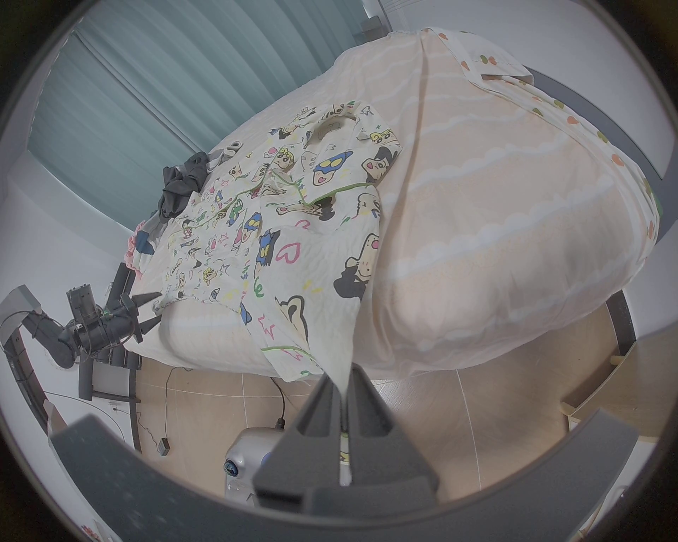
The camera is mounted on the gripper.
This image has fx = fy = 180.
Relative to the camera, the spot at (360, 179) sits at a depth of 16.9 centimeters.
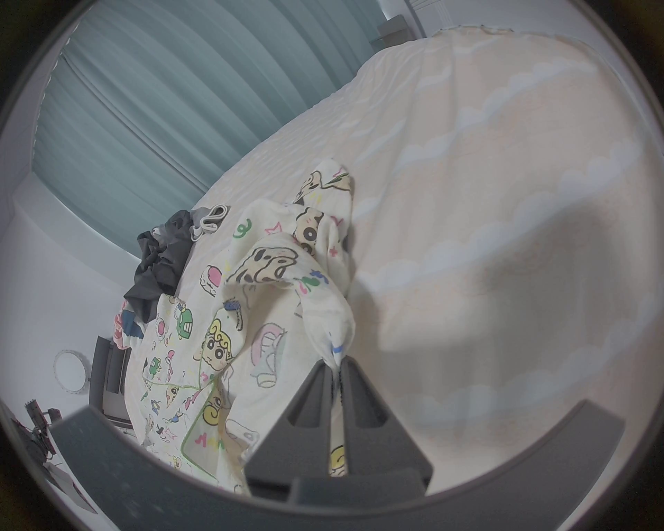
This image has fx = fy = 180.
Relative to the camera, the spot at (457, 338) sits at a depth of 6.2 centimeters.
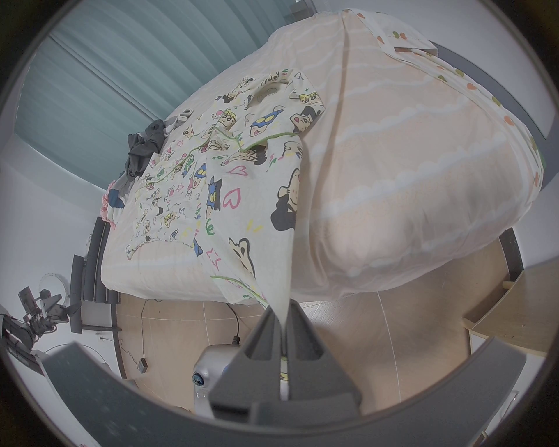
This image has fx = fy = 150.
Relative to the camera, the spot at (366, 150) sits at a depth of 14.0 centimeters.
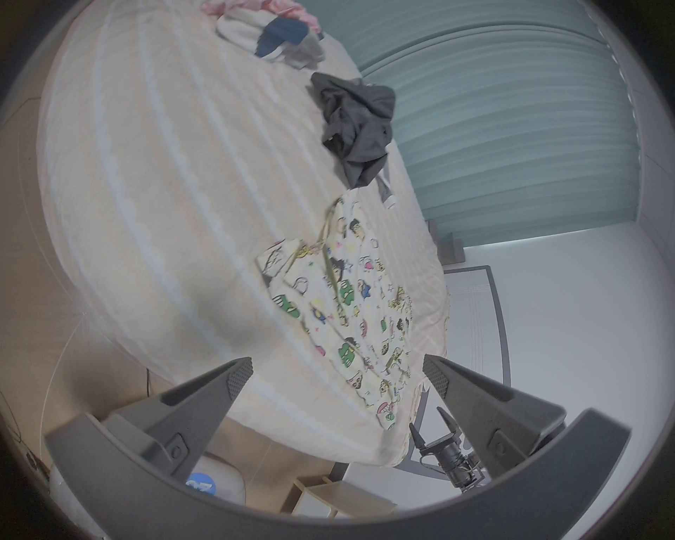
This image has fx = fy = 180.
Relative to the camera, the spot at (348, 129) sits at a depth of 34.1 centimeters.
